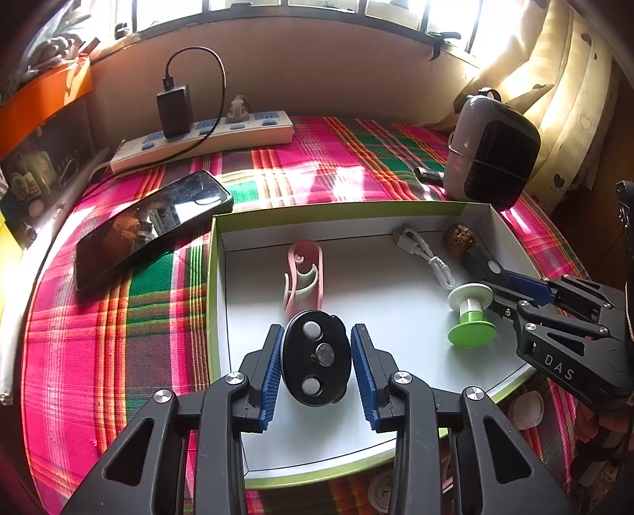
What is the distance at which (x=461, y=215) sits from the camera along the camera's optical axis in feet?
0.63

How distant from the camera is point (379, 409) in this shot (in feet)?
0.22

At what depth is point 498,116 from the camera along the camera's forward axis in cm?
15.3

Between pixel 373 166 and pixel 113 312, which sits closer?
pixel 113 312

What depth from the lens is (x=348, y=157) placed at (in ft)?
0.91

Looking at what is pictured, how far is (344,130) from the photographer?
0.34 meters

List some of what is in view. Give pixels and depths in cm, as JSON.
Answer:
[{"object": "oval black disc", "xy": [316, 363], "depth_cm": 10.5}]

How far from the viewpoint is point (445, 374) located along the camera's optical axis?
12.8cm

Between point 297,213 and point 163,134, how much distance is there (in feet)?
0.89

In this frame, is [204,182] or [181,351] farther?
[204,182]

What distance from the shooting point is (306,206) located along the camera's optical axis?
0.15 m

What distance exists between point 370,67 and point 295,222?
413mm

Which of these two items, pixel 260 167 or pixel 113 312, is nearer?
pixel 113 312

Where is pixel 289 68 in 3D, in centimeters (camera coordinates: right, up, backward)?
(-4.9, 35.6, -32.5)

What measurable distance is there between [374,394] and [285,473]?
0.224 ft

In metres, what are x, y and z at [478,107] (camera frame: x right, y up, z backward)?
(0.158, 0.158, -0.161)

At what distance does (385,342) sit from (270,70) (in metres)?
0.45

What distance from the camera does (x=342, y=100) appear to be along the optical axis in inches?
15.37
